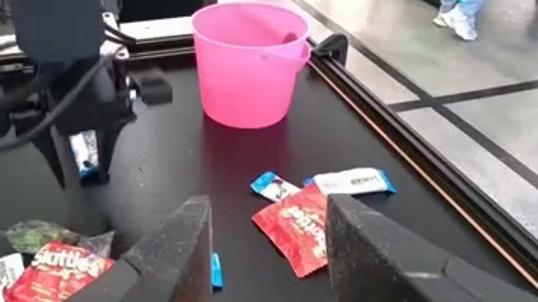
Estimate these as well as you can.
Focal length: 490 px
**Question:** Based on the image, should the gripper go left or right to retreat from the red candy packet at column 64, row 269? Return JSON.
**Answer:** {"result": "right"}

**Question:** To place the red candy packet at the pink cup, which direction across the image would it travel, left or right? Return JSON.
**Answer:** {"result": "right"}

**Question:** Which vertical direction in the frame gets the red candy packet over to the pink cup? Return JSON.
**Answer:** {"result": "up"}

